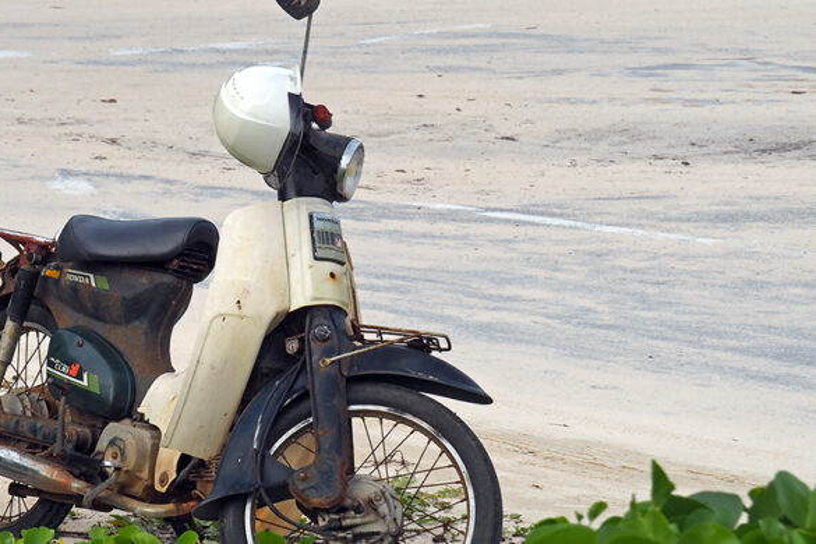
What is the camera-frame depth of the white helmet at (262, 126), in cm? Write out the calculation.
Edges: (263, 66), (263, 174)
Physical span across the view ≈ 30.9 cm
Span in the image = 174 - 66 = 108 px
Focal length ≈ 2910 px
Distance from the camera = focal length · physical span / span in the image = 2910 · 30.9 / 108 = 832.6 cm
